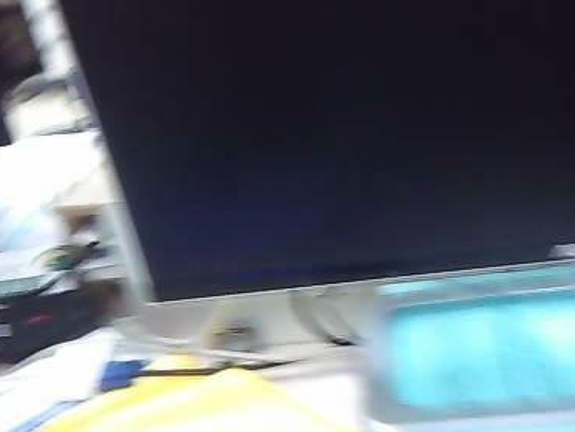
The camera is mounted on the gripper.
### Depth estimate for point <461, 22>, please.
The estimated depth of point <461, 22> from the camera is 34.6 cm.

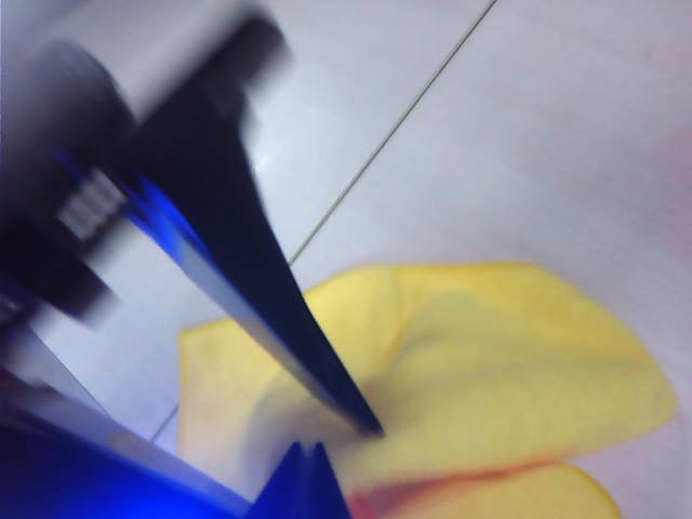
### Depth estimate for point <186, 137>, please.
The estimated depth of point <186, 137> from the camera is 10.0 cm.

